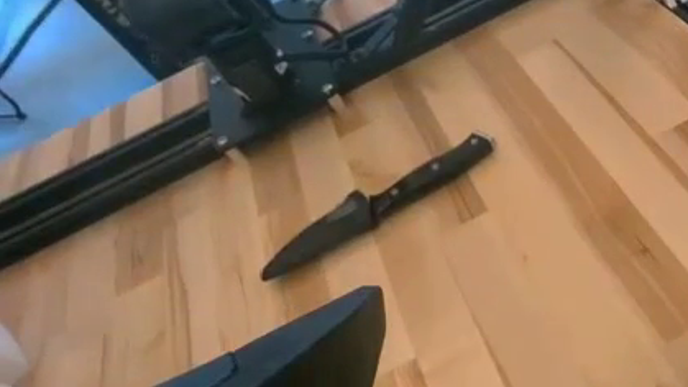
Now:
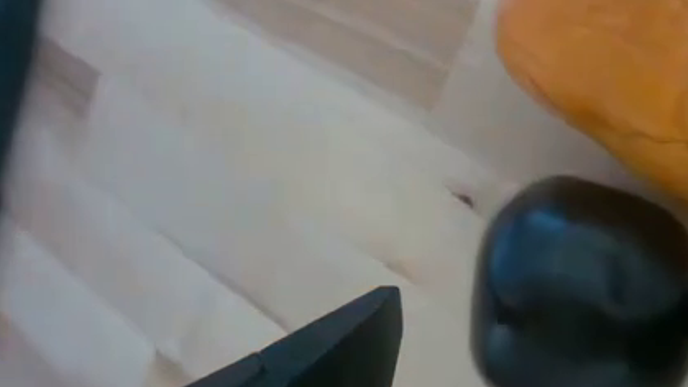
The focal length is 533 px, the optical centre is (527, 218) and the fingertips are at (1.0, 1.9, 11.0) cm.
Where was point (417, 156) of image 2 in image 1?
[647, 360]
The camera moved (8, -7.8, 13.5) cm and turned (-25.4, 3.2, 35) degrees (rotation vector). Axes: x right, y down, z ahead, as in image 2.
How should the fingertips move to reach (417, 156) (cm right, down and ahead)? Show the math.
Same point in image 1: (647, 360)
Lens distortion: small
With the camera's turn undone = (647, 360) rotated by (25.4, -3.2, -35) degrees = (607, 48)
Parallax in x = 607 − 417 = 190 px
Pixels from centre = 607 − 527 = 80 px
Depth = (focal length × move right − pixels from centre × move ahead) ÷ parallax = (533 × 8 − 80 × 13.5) ÷ 190 = (4264 − 1080) ÷ 190 = 3184 ÷ 190 = 16.8 cm
Right of the camera = (x − centre x) × depth ÷ focal length = (417 − 527) × 16.8 ÷ 533 = -3.5 cm
Down from the camera = (y − centre y) × depth ÷ focal length = (156 − 218) × 16.8 ÷ 533 = -2.0 cm
Offset = (right, down, depth) − fingertips = (-3.5, -2.0, 16.8) − (1.0, 1.9, 11.0) = (-4.5, -3.9, 5.8) cm
Is that point where the fingertips would close? no
